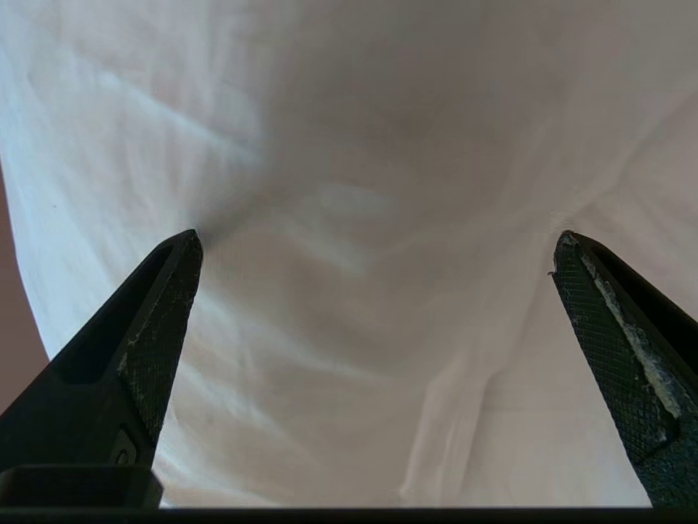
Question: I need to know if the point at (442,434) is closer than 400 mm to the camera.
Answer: Yes.

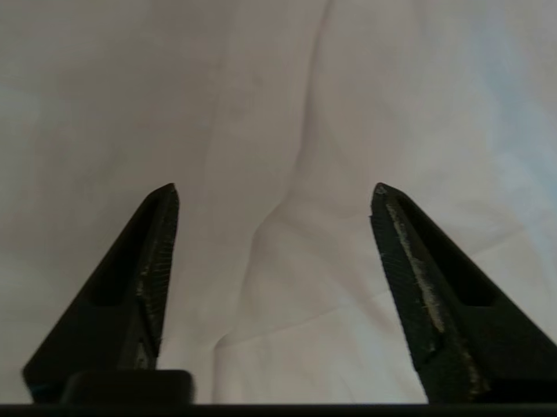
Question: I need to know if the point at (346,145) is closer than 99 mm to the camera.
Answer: No.

